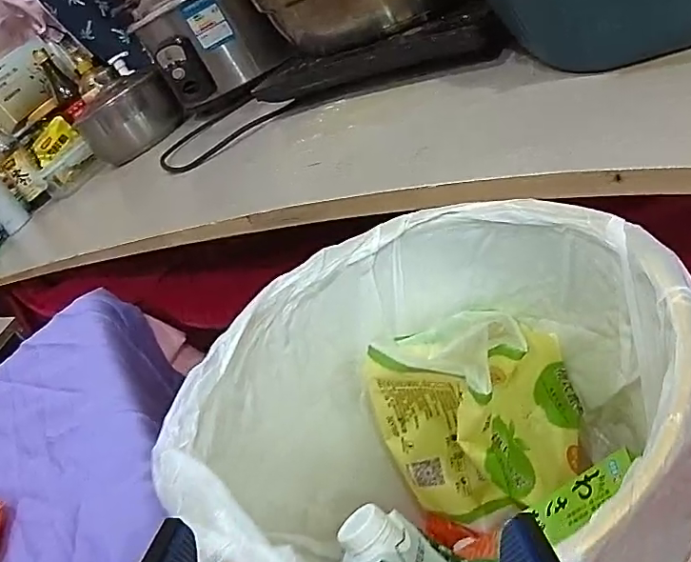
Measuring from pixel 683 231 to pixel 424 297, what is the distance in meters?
0.209

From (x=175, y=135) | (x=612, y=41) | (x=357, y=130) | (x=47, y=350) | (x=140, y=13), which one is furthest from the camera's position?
(x=175, y=135)

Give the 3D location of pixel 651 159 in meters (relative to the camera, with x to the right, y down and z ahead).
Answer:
(0.162, -0.071, 0.283)

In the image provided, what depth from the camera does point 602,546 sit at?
155 millimetres

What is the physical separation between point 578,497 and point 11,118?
1.334 m

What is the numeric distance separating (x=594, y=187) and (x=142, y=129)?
79.3 cm

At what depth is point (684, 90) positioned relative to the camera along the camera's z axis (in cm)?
33.0

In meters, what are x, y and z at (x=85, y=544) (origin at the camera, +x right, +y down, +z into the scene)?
(-0.157, 0.151, 0.302)

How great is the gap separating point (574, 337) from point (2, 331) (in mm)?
832

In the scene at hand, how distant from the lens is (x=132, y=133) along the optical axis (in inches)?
35.77

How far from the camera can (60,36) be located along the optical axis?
1.276 metres

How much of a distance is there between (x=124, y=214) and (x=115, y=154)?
1.053ft

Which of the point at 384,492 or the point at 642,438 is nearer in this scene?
the point at 642,438

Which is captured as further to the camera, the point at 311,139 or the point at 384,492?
the point at 311,139

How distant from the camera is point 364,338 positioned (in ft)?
1.234

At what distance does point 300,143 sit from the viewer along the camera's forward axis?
0.544m

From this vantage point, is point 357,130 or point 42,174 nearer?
point 357,130

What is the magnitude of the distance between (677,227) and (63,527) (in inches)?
18.76

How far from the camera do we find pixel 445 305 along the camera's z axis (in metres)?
0.371

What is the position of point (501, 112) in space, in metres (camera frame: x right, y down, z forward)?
(0.111, -0.125, 0.408)

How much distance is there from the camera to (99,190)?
2.937ft

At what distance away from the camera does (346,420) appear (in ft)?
1.230

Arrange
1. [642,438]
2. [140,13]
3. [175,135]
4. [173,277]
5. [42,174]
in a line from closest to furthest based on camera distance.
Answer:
[642,438] < [173,277] < [140,13] < [175,135] < [42,174]
